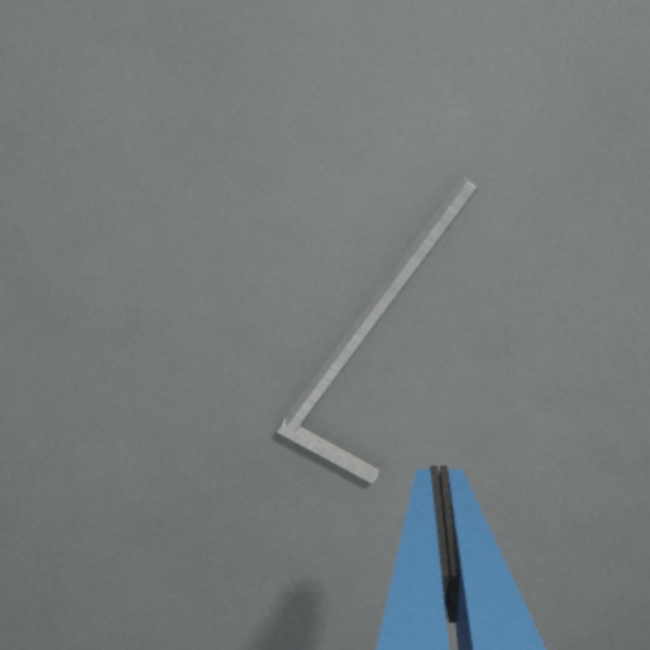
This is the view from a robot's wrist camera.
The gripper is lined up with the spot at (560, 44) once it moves 0.029 metres right and 0.062 metres up.
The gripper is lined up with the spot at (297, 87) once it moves 0.028 metres left and 0.053 metres up.
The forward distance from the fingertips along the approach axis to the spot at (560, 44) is 0.073 metres.
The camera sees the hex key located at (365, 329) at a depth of 0.194 metres.
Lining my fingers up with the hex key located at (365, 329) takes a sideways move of 0.014 metres left.
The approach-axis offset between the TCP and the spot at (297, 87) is 0.070 metres.
